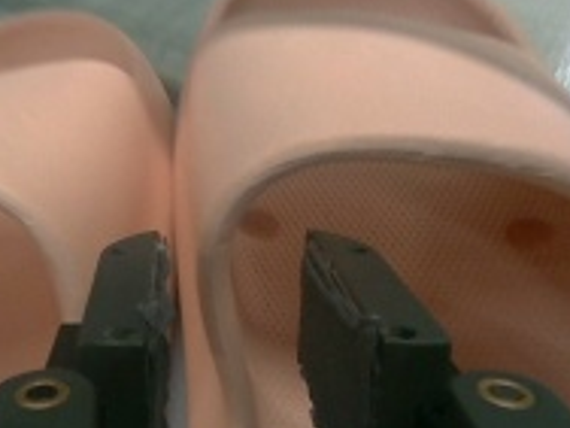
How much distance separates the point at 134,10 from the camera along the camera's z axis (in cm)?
27.5

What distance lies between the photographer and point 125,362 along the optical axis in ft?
0.236

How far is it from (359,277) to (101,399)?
0.038 m

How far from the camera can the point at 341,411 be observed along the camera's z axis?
82 mm

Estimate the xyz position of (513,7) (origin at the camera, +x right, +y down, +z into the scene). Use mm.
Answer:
(85, -77, 270)

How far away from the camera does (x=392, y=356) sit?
74 millimetres

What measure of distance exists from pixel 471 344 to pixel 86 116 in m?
0.099

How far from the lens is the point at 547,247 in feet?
0.483

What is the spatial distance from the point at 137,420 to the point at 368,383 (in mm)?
26

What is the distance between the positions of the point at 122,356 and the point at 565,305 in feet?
0.334

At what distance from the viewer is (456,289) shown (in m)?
0.157

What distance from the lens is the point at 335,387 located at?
8.5 cm

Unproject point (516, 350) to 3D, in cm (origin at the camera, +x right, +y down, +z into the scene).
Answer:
(4.7, 2.8, 14.4)

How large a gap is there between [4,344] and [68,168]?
0.069 m

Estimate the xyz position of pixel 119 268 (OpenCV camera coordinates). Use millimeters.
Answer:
(-23, 8, 90)

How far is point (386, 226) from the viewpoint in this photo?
0.164m

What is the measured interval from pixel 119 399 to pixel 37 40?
6.34 inches

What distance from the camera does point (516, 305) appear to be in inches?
5.87
